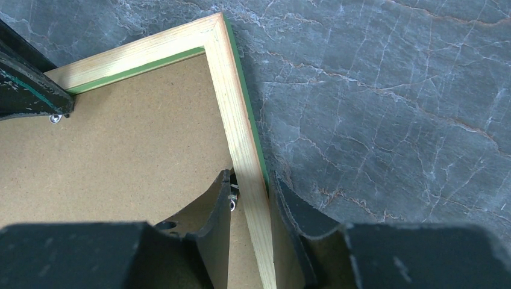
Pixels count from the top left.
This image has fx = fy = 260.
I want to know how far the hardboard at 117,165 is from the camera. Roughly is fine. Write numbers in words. Seventeen centimetres.
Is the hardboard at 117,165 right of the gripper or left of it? Left.
